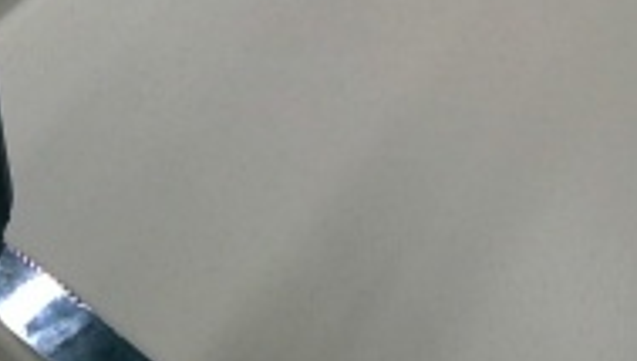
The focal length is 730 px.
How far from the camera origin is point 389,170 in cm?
21.4

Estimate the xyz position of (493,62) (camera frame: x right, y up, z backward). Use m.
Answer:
(0.056, 0.038, -0.233)

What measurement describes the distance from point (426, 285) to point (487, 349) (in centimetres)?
2.2

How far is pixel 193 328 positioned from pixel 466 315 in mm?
72

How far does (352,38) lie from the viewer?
0.23m

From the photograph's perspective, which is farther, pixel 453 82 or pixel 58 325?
pixel 453 82

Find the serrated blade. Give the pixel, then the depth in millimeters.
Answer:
[75, 345], 185 millimeters

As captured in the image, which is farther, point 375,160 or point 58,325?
point 375,160

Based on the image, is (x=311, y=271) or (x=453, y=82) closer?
(x=311, y=271)

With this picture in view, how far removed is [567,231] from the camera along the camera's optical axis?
0.700ft

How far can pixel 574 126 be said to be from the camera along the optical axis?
227mm

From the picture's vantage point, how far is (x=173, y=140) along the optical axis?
0.688ft

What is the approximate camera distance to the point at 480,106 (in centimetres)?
22.6

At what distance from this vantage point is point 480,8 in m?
0.24

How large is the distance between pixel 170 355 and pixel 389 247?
6.5cm

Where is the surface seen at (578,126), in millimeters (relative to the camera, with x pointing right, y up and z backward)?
(79, 17, -227)

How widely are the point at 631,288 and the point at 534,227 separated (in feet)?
0.10

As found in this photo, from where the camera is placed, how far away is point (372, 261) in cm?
20.3
